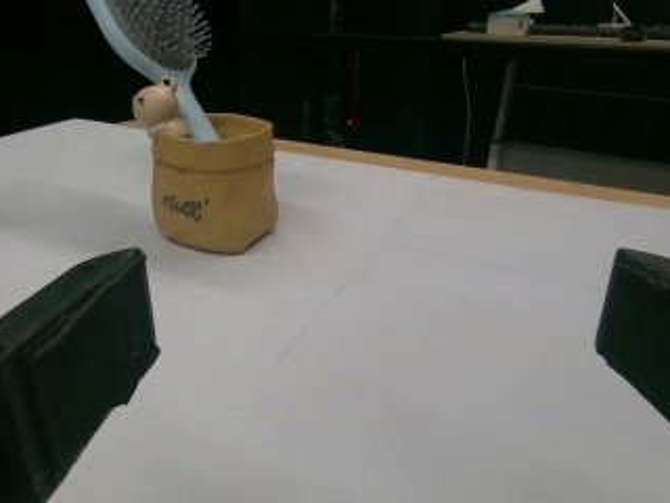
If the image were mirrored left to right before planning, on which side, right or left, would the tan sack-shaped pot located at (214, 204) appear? right
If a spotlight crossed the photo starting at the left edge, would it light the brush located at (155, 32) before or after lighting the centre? before
